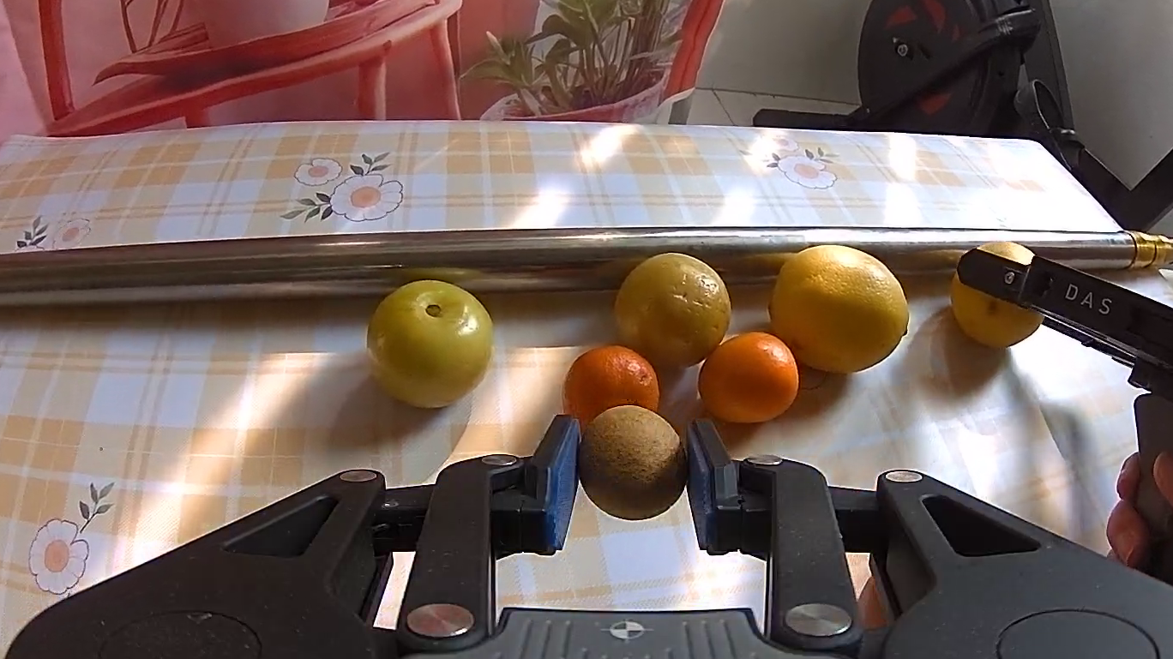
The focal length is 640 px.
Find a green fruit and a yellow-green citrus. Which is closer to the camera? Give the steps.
Green fruit: pixel (431, 344), depth ≈ 20.9 cm
Yellow-green citrus: pixel (673, 309), depth ≈ 23.9 cm
Compare the depths: 20.9 < 23.9
Answer: green fruit
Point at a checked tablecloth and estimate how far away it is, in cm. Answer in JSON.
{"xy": [170, 386], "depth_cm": 21.0}
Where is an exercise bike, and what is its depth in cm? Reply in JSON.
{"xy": [967, 44], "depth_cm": 99.2}
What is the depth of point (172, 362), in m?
0.22
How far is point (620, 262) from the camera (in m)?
0.28
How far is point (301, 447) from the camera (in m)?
0.21
